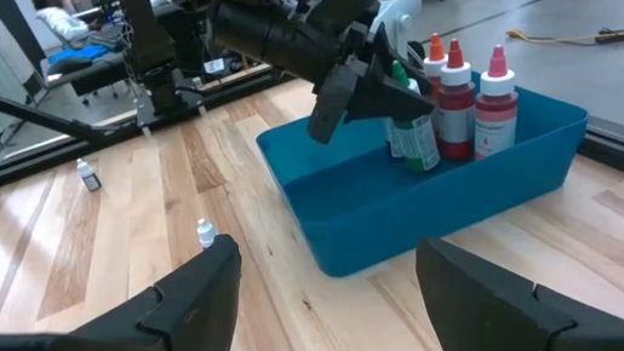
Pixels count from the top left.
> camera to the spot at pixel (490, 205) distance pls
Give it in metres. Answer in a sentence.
In this image, the depth of the spot at pixel (490, 205) is roughly 0.334m.
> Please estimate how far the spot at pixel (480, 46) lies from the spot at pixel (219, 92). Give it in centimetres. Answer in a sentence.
The direct distance between the spot at pixel (480, 46) and the spot at pixel (219, 92) works out to 292.9cm.
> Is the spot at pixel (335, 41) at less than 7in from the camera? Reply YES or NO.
NO
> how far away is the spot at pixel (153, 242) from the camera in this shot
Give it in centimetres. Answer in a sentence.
The spot at pixel (153, 242) sits 41.9cm from the camera.
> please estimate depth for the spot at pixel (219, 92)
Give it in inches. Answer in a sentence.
In camera coordinates, the spot at pixel (219, 92) has a depth of 29.9in.
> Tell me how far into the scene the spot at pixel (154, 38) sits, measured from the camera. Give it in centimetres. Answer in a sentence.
The spot at pixel (154, 38) appears at a camera distance of 63.2cm.
